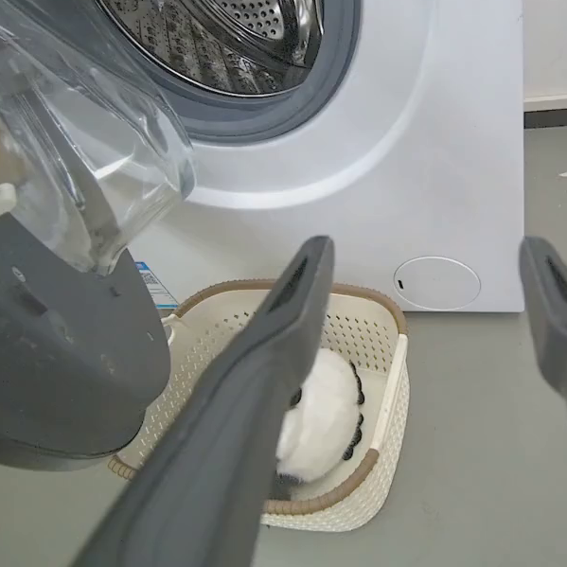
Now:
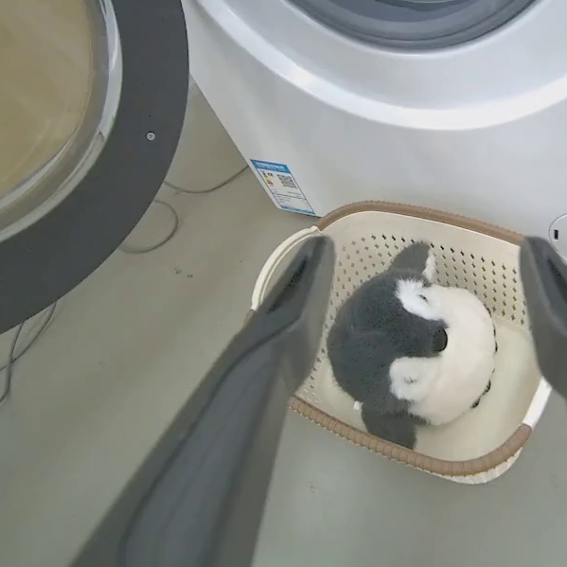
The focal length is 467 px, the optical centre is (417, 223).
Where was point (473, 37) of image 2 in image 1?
[292, 128]
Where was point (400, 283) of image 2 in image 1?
hidden
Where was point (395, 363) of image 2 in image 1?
hidden
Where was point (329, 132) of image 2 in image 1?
[181, 222]
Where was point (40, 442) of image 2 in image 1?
out of view
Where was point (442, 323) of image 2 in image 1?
hidden
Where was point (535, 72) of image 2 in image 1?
[347, 150]
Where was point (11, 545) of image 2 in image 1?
out of view
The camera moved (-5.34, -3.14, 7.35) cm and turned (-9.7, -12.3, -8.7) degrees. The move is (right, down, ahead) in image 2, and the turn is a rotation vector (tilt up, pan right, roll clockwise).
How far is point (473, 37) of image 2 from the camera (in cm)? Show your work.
Match in image 1: (292, 128)
Lens distortion: small
Corrected for the turn = (292, 128) rotated by (9.7, 12.3, 8.7) degrees = (413, 35)
Shift in x = 413 - 473 = -60 px
Pixels from centre = 413 - 417 = -4 px
Depth = (focal length * move right - pixels from centre * move ahead) / shift = (467 * (-5.34) - (-4) * 7.35) / (-60) = (-2493.78 - (-29.4)) / (-60) = -2464.38 / (-60) = 41.1 cm
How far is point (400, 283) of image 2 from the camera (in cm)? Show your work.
Match in image 1: hidden, so can't triangulate
Depth ~ 41.9 cm
